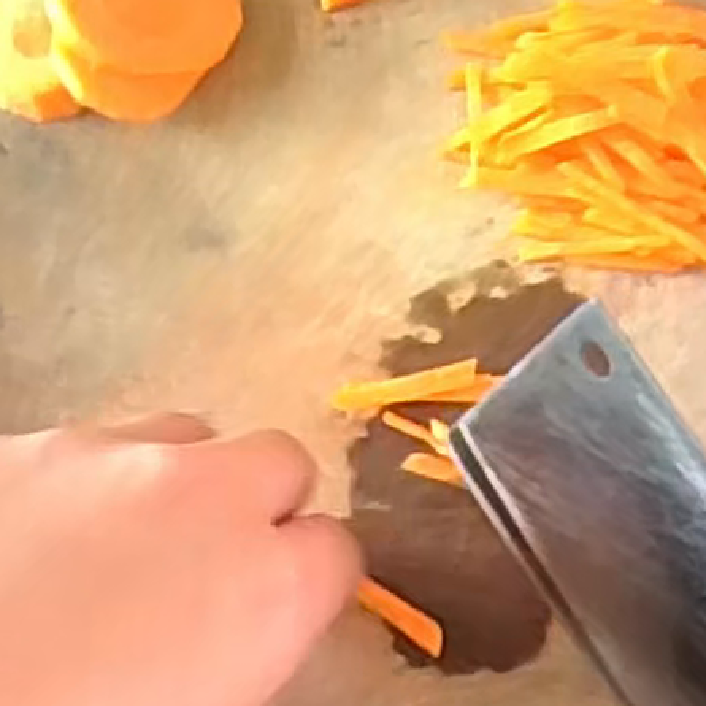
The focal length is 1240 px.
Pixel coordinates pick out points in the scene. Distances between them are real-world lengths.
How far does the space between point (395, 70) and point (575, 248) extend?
7.6 cm

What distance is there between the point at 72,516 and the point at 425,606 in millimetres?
136

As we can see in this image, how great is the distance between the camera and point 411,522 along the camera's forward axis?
1.062 ft

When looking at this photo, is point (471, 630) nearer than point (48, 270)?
Yes

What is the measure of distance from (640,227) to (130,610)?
19.2 cm

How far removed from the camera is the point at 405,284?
0.342 m

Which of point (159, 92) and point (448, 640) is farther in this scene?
point (159, 92)

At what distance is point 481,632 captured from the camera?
0.316 metres

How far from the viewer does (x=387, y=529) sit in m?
0.323

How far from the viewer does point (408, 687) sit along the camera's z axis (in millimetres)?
311

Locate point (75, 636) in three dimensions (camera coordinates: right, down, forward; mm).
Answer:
(-42, 43, 191)

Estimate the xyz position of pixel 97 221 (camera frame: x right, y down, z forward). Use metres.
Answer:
(-0.072, -0.037, 0.351)

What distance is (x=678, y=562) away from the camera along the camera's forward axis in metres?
0.254

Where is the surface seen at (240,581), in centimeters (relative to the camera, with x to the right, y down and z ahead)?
(-1.9, 3.8, 20.8)

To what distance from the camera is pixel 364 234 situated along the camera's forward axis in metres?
0.347

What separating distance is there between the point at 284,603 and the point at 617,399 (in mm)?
81

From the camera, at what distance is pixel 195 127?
358 millimetres

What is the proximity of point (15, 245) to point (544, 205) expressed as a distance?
149 millimetres

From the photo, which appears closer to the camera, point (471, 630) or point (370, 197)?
point (471, 630)

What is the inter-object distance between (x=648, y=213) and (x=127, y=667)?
200mm

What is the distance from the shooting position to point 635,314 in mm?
336
